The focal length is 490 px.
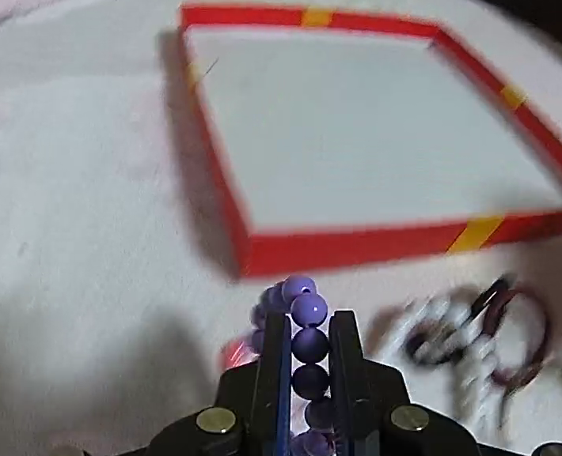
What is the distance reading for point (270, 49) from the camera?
383 mm

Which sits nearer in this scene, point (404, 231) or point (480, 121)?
point (404, 231)

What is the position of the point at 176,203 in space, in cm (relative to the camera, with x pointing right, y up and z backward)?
(-5.6, 1.3, -25.8)

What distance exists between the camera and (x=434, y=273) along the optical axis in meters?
0.248

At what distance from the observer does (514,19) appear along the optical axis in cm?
66.7

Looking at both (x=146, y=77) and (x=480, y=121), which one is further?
(x=480, y=121)

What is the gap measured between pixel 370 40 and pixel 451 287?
0.923 feet

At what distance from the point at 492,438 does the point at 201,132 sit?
0.761 feet

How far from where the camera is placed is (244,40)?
38.8 cm

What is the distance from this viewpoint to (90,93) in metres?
0.312

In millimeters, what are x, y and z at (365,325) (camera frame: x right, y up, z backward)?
(39, -46, -219)

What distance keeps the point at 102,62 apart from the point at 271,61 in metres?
0.135

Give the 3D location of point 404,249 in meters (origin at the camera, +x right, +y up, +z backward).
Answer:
(0.062, -0.011, -0.237)

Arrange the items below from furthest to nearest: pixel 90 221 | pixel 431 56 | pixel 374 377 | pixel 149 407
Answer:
pixel 431 56 → pixel 90 221 → pixel 149 407 → pixel 374 377

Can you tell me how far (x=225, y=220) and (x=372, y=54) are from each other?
9.76 inches

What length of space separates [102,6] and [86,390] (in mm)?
401

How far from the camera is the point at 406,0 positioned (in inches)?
23.61

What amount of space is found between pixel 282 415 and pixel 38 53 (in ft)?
1.255

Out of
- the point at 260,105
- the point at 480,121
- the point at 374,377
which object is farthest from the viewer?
the point at 480,121

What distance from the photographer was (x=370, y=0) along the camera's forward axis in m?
0.566

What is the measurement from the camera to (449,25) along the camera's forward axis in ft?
1.829

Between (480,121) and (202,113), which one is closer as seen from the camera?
(202,113)

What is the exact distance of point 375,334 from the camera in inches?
8.57
